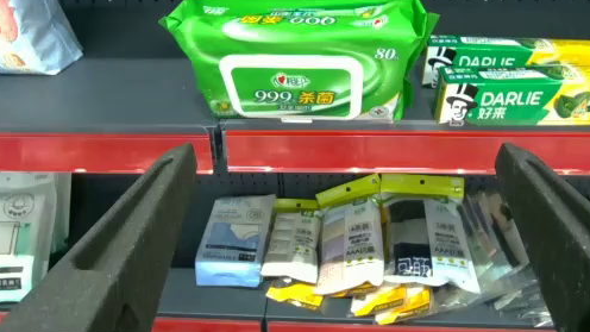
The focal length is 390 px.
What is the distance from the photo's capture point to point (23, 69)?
47.2 centimetres

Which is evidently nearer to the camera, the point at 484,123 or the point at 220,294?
the point at 484,123

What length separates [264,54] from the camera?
1.013 feet

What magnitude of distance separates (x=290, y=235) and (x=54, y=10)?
0.499 metres

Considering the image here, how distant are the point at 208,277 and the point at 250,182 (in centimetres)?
23.1

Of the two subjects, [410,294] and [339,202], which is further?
[339,202]

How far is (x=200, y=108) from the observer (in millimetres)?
402

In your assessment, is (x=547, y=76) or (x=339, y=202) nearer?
(x=547, y=76)

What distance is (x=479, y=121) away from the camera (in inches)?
13.76

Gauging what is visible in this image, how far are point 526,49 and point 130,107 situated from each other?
0.400 meters

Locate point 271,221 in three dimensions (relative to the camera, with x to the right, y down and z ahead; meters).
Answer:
(-0.047, 0.113, 0.788)

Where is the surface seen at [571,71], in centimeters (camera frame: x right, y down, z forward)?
(24.3, -8.3, 33.3)

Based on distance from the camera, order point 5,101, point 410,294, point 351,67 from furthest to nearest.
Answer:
point 410,294 → point 5,101 → point 351,67

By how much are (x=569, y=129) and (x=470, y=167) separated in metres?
0.093

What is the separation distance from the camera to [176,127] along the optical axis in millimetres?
382

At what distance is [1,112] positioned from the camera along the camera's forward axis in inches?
16.77

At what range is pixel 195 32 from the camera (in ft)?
1.009

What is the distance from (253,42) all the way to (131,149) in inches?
6.92

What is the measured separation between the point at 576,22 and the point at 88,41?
0.674m

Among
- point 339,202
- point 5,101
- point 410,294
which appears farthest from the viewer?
point 339,202

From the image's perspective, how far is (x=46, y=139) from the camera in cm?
39.9

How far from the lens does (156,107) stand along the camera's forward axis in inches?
16.15

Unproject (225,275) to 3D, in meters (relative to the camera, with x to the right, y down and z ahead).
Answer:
(-0.124, 0.197, 0.704)
